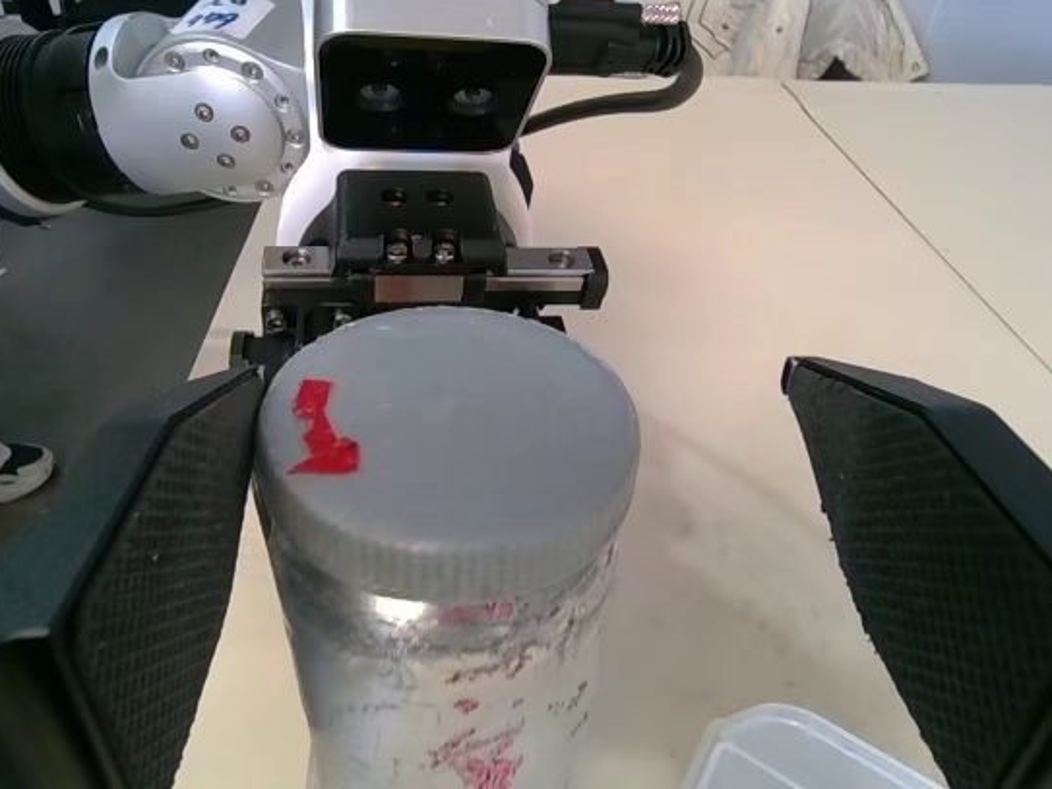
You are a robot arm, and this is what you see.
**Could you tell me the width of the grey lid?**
4.3 centimetres

